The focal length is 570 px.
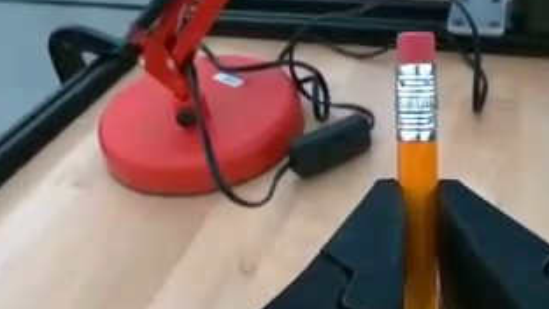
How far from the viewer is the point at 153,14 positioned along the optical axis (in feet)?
1.159

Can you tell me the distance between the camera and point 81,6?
2830mm

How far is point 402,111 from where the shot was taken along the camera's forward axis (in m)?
0.101

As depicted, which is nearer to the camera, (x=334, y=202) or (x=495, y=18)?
(x=334, y=202)

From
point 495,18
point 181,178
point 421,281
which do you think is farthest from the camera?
point 495,18

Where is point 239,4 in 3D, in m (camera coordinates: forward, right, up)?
(0.595, -0.036, 0.157)

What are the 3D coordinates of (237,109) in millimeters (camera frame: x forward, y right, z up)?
(406, -25, 32)

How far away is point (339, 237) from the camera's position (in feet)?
0.263

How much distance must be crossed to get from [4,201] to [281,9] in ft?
0.988

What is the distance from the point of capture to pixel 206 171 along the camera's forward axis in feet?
1.220

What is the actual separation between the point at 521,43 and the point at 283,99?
8.37 inches

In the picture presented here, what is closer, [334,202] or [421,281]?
[421,281]

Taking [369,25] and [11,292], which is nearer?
[11,292]

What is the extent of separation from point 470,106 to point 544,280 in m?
0.373

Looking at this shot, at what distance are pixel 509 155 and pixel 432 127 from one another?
0.294m

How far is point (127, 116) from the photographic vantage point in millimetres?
419

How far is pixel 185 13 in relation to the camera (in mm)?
339

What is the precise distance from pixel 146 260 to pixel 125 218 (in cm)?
4.3

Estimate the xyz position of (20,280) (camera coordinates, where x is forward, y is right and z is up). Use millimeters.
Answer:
(353, -141, -69)

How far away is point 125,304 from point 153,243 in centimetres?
4.3

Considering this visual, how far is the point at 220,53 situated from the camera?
1.752 feet

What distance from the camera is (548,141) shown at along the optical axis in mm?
369

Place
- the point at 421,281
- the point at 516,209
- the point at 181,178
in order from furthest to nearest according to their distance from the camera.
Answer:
the point at 181,178 → the point at 516,209 → the point at 421,281
